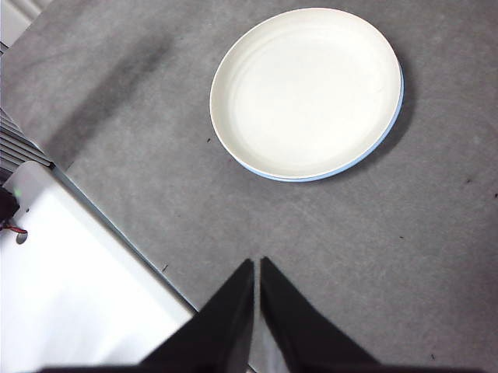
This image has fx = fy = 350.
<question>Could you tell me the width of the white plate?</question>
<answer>7.9 in</answer>
